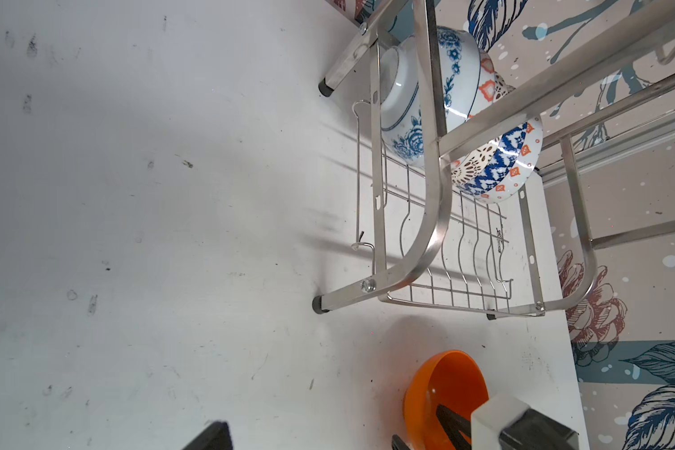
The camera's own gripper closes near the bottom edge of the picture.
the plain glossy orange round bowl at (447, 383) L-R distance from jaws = 8.5 centimetres to the right.
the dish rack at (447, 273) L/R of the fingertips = Right.
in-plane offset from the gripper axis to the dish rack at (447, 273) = 10.5 centimetres to the right, 11.5 centimetres down.
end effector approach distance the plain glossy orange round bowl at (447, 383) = 18.7 centimetres.
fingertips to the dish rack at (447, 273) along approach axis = 31.0 centimetres.
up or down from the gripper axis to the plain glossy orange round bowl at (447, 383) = Down.
